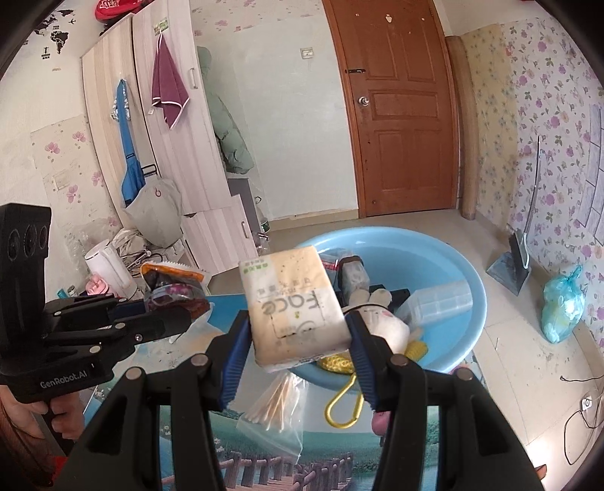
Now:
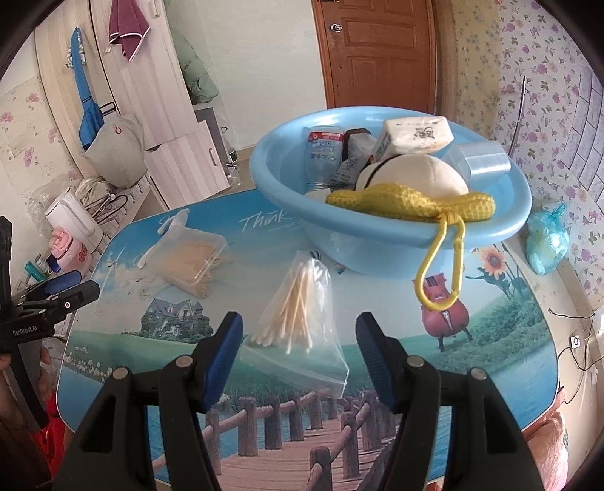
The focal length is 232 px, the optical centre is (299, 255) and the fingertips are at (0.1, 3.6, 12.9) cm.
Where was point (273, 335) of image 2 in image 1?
[259, 417]
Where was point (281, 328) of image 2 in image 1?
[265, 413]
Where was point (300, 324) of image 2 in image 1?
[278, 413]
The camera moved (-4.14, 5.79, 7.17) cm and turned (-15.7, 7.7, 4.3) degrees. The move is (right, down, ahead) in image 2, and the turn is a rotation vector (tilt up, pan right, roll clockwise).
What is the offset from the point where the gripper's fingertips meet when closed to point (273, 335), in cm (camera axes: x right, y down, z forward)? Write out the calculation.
Same point in image 1: (259, 417)
Lens distortion: too large to triangulate
Estimated depth: about 16.8 cm
Right of the camera: about -1.9 cm
Down from the camera: about 6.1 cm
Offset = (right, down, depth) - fingertips = (-1.9, 6.1, 16.8) - (0.1, 3.6, 12.9) = (-2.0, 2.5, 3.9) cm
Would closing now pinch that exact spot? no
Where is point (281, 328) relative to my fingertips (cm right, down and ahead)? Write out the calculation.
Same point in image 1: (265, 413)
Lens distortion: large, but it has little effect on this depth
With the camera's turn undone = (265, 413) rotated by (15.7, -7.7, -4.3) degrees = (247, 338)
Disparity in x = 247 - 281 = -34 px
Pixels from centre = 247 - 299 = -52 px
Depth = (focal length * move right - pixels from centre * move ahead) / disparity = (232 * (-4.14) - (-52) * 7.17) / (-34) = (-960.48 - (-372.84)) / (-34) = -587.64 / (-34) = 17.3 cm
Right of the camera: about -1.4 cm
Down from the camera: about 5.6 cm
Offset = (right, down, depth) - fingertips = (-1.4, 5.6, 17.3) - (0.1, 3.6, 12.9) = (-1.5, 2.0, 4.4) cm
Would closing now pinch that exact spot? no
